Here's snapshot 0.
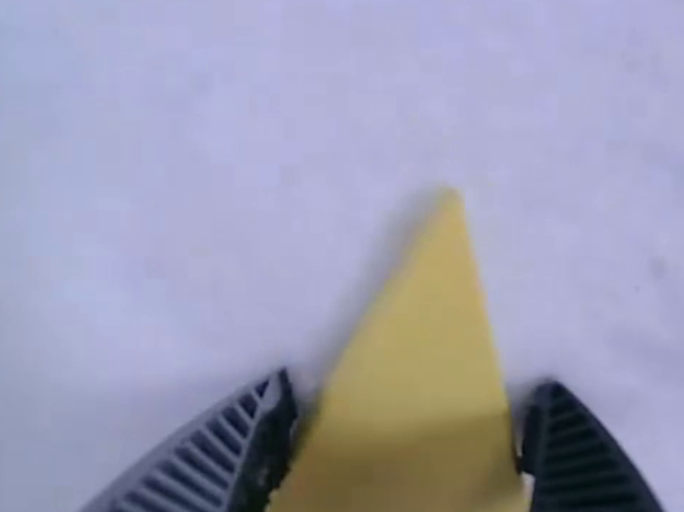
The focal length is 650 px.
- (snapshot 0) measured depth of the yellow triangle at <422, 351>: 11.3 centimetres.
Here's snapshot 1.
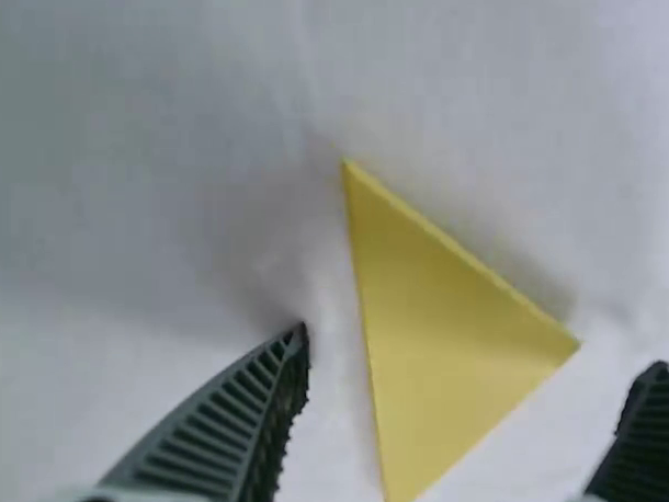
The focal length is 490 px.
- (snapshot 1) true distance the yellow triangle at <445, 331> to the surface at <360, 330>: 2.1 centimetres.
